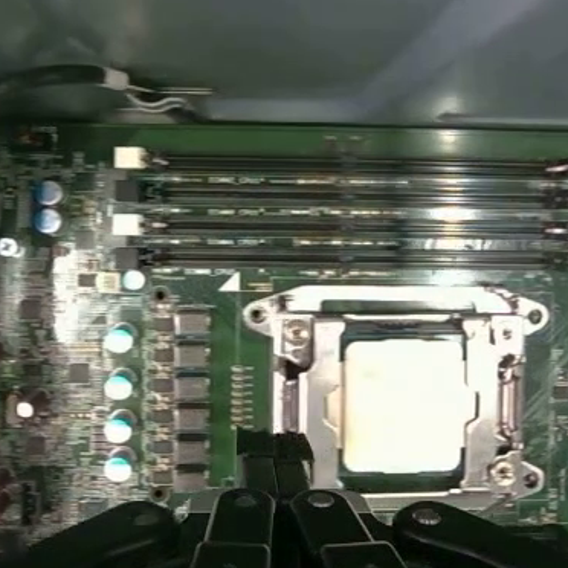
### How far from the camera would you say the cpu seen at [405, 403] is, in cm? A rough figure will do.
Depth: 20 cm.

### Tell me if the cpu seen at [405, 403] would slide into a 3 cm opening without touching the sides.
No.

